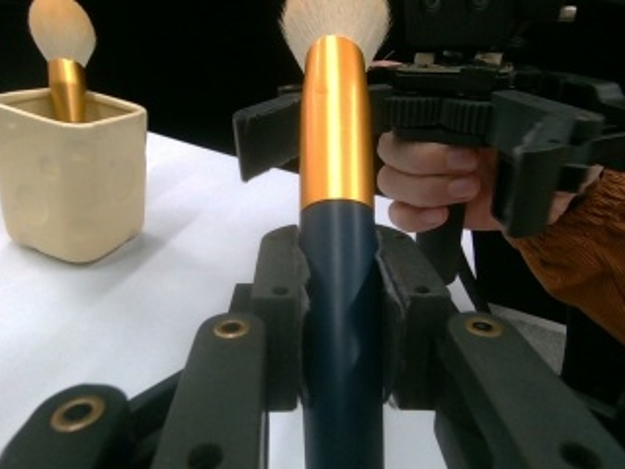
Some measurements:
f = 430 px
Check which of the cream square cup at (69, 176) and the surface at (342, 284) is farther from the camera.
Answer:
the cream square cup at (69, 176)
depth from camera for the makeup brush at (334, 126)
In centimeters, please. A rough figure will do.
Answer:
~9 cm
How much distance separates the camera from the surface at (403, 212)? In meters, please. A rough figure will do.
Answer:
~0.21 m
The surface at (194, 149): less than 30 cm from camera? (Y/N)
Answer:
N
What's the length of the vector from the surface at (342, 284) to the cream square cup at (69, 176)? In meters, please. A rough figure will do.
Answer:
~0.26 m
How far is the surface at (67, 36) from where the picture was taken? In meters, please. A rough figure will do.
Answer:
~0.30 m
